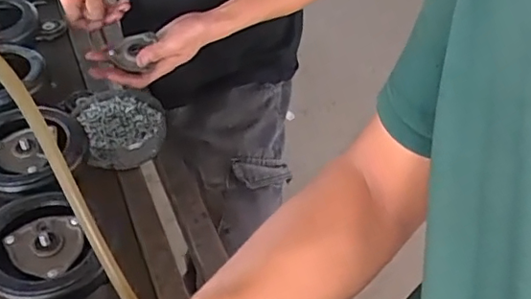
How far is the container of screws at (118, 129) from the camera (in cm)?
83.9
